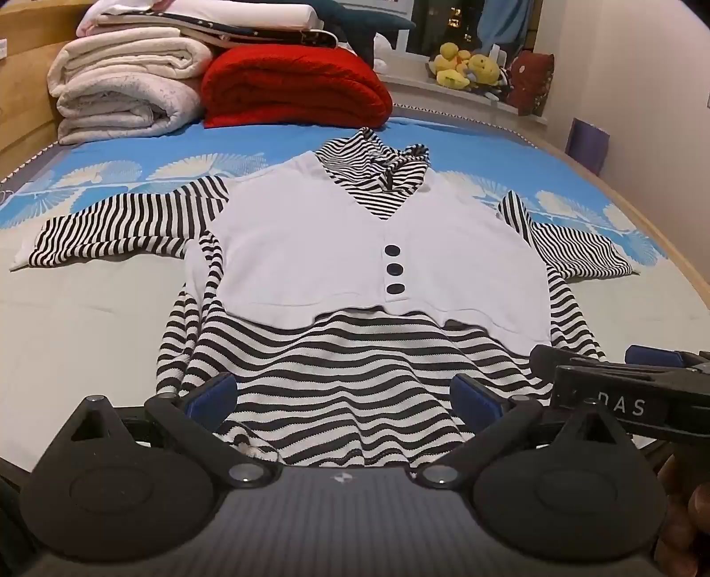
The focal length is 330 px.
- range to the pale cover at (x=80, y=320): 27.4cm.
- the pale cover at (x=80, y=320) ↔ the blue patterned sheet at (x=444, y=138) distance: 106.2cm.
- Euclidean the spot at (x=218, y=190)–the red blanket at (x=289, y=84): 49.7cm.
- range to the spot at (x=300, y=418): 23.4cm.
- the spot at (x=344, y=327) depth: 30.0cm.
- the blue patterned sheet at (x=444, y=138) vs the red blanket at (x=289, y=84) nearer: The red blanket.
